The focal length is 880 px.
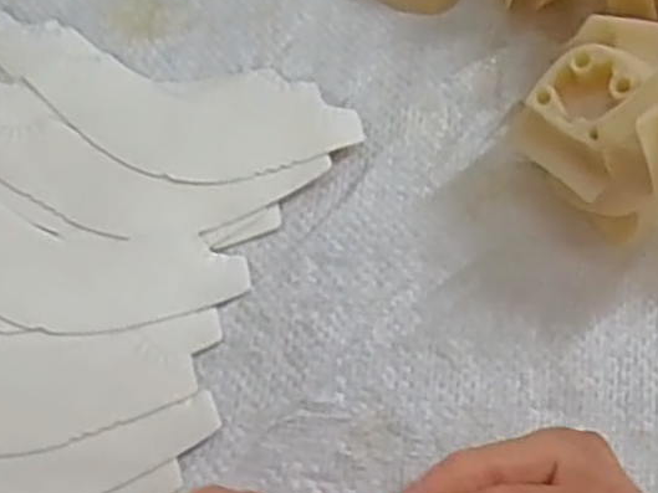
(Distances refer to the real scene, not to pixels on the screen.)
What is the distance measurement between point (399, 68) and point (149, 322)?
0.422 feet

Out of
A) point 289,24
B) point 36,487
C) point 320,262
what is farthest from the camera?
point 289,24

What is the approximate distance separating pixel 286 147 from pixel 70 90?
80mm

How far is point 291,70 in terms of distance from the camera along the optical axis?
0.332 meters

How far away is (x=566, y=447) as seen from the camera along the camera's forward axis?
0.211 m

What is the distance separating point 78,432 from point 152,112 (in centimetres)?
11.4

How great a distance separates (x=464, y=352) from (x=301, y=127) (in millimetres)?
98

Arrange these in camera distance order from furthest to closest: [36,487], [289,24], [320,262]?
1. [289,24]
2. [320,262]
3. [36,487]

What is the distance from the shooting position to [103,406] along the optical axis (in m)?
0.283

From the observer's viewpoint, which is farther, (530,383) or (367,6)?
(367,6)

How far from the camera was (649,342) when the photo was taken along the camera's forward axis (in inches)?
11.32

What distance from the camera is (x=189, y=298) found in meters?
0.298

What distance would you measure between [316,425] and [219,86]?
0.424 feet

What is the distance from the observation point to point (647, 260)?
0.297 m

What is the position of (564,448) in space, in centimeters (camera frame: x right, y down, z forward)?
(5.7, 5.0, 21.1)

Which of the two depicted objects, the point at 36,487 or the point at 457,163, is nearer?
the point at 36,487

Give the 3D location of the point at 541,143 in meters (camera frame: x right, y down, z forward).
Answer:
(0.068, -0.033, 0.280)

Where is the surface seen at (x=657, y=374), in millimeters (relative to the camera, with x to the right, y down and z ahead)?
(109, 42, 283)

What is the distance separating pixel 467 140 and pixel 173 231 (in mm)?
107

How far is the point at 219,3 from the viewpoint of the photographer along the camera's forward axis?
1.129ft

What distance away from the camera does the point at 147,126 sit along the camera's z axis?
1.046 feet

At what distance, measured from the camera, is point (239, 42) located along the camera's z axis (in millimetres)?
337
